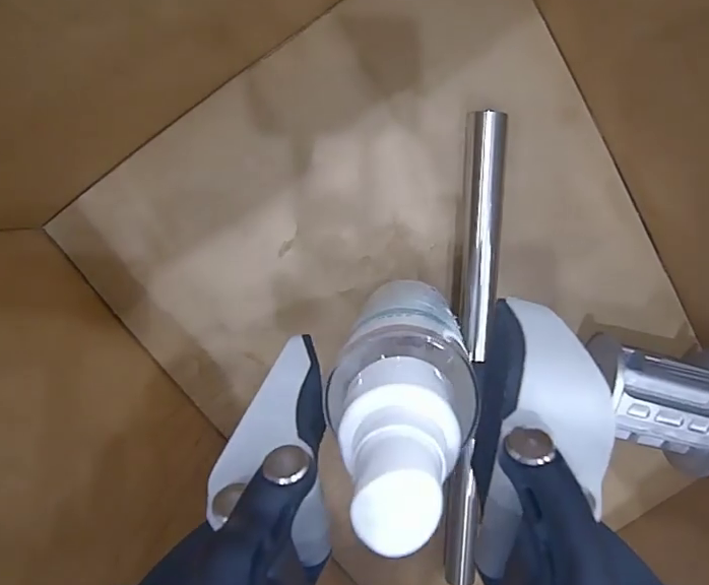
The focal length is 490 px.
How much distance separates the camera from the spot at (82, 280) (centimetres)? Just the number. 22.6
10 cm: is the spot at (226, 230) farther than that from the camera? Answer yes or no. Yes
Which of the spot at (556, 217) and the spot at (282, 473) is at the front, depth-wise? spot at (282, 473)
Which of these two is further from the camera: the spot at (8, 112), the spot at (419, 266)? spot at (419, 266)
Can you tell how far the spot at (651, 512) is from the camera (centimetres)? Just the number. 24.8
How far apart, point to point, are the spot at (82, 280) and the spot at (556, 217) (centimetres)? Just the number. 21.1
